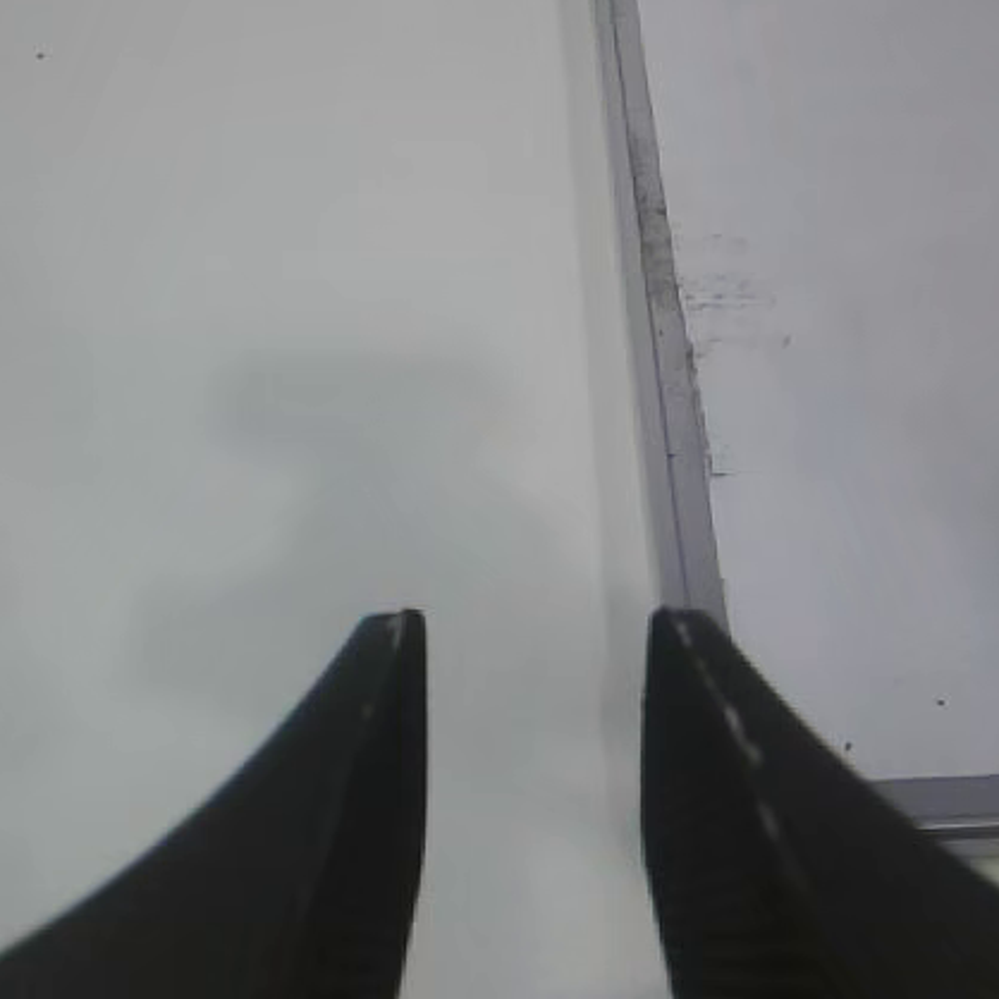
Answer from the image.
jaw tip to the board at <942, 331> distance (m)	0.313
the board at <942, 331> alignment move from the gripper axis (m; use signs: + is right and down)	[0.140, 0.048]
